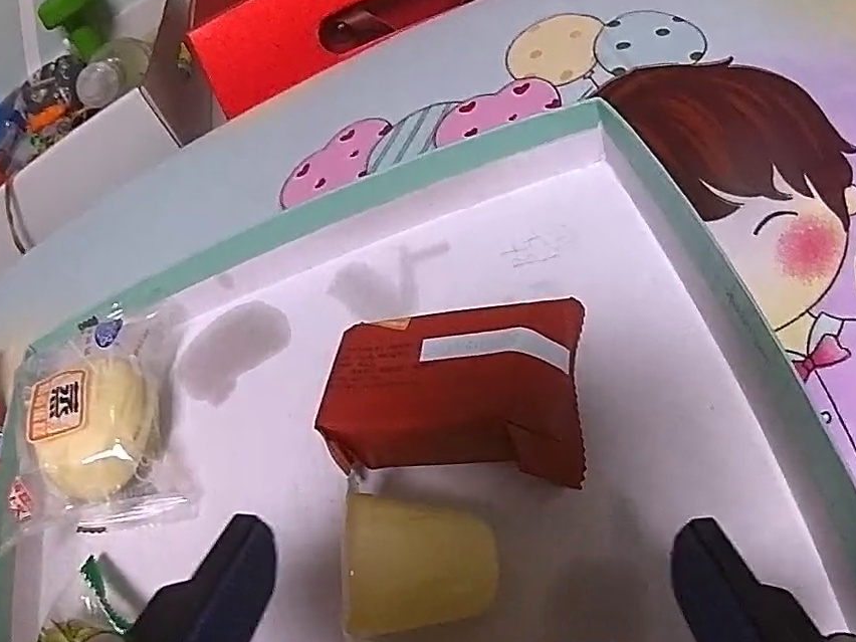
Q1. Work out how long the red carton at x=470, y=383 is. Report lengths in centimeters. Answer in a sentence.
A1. From one end to the other, the red carton at x=470, y=383 is roughly 7.5 centimeters.

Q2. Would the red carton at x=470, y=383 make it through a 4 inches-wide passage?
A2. Yes.

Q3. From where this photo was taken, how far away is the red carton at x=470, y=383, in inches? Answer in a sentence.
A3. Relative to the camera, the red carton at x=470, y=383 sits at a depth of 6.8 inches.

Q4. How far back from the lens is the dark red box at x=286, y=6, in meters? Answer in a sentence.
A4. The estimated depth of the dark red box at x=286, y=6 from the camera is 0.390 meters.

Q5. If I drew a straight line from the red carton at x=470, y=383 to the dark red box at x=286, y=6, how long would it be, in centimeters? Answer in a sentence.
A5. The vector from the red carton at x=470, y=383 to the dark red box at x=286, y=6 has a length of 36.8 centimeters.

